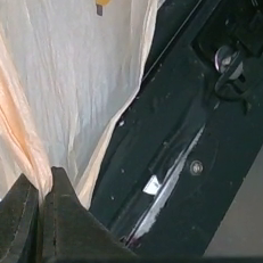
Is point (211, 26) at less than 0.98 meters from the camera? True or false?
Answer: true
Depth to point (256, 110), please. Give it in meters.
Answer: approx. 0.419 meters
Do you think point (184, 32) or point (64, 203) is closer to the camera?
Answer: point (64, 203)
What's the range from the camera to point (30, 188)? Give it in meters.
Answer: approx. 0.116 meters
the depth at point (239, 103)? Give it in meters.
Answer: approx. 0.410 meters
